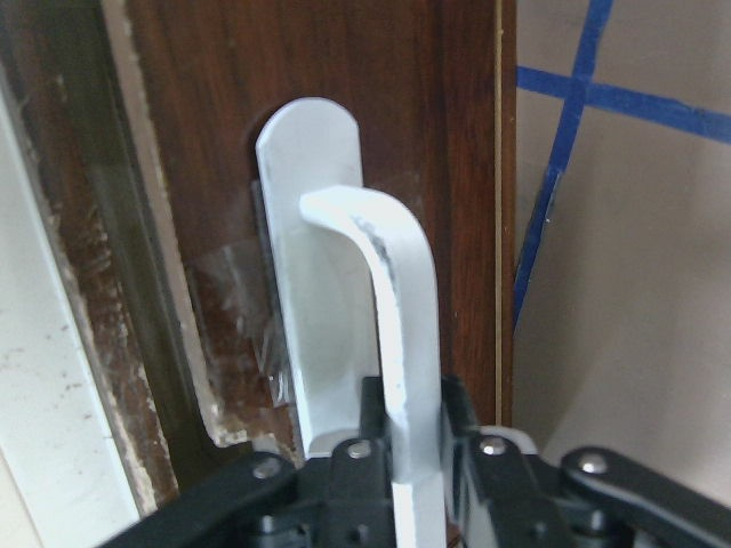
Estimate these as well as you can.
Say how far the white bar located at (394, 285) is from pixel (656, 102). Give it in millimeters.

approx 159 millimeters

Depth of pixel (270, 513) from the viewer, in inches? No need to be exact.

About 4 inches from the camera.

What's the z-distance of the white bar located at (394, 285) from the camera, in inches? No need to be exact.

Depth: 5 inches.

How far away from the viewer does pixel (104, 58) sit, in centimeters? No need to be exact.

The camera is 13 centimeters from pixel (104, 58).

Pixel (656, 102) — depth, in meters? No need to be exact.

The camera is 0.21 meters from pixel (656, 102).

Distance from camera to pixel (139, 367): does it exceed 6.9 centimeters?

yes

